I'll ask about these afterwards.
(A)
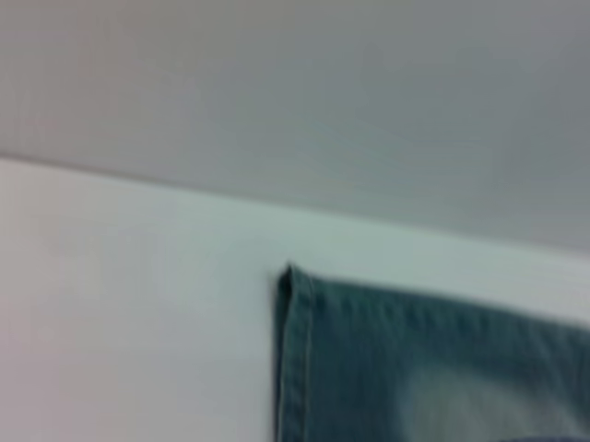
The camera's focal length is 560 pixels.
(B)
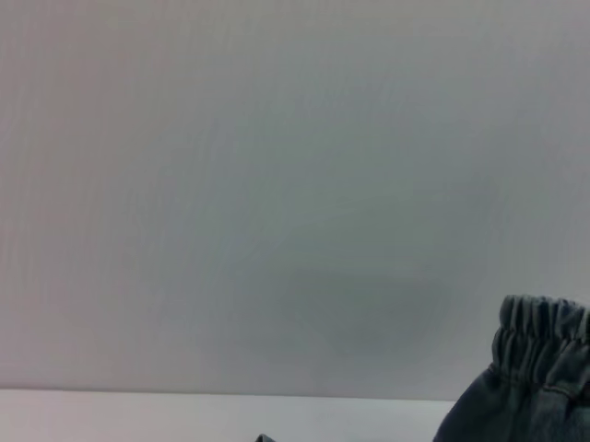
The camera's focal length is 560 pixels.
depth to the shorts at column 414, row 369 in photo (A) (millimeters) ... 358
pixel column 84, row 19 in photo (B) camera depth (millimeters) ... 276
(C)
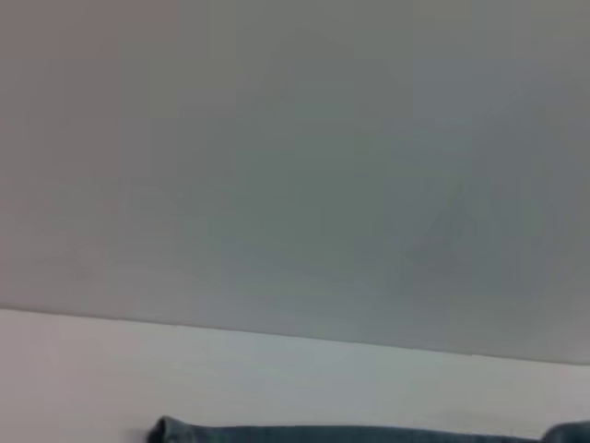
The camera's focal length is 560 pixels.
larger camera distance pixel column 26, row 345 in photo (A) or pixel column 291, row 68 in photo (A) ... pixel column 291, row 68 in photo (A)
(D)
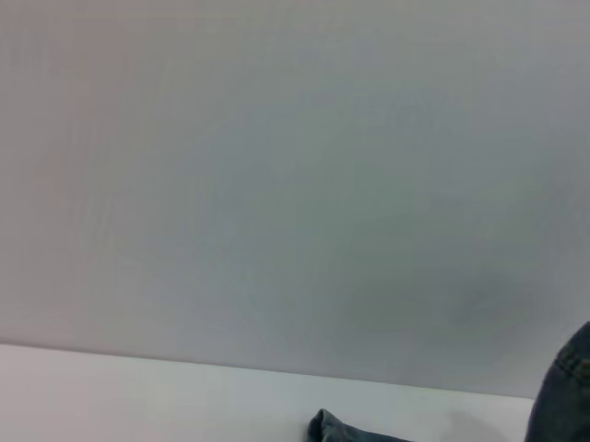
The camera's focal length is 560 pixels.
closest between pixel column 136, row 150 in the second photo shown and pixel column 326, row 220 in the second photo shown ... pixel column 136, row 150 in the second photo shown
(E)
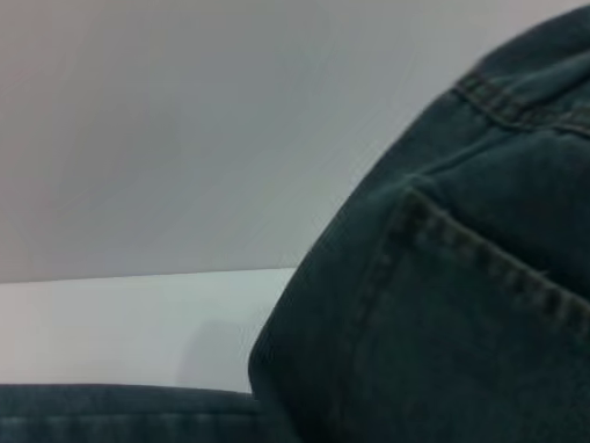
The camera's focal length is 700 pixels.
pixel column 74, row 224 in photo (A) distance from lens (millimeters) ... 359
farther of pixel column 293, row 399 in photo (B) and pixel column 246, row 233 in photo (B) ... pixel column 293, row 399 in photo (B)
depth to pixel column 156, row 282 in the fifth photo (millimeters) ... 400
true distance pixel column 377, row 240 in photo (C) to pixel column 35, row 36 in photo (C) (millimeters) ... 230
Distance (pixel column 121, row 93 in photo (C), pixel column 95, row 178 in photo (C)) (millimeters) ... 51
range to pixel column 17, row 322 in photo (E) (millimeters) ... 333
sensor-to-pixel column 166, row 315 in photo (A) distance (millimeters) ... 331
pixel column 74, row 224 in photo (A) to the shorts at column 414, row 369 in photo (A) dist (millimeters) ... 235
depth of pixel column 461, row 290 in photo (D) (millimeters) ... 431
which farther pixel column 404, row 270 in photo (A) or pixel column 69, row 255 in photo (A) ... pixel column 404, row 270 in photo (A)
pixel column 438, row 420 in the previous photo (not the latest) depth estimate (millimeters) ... 439
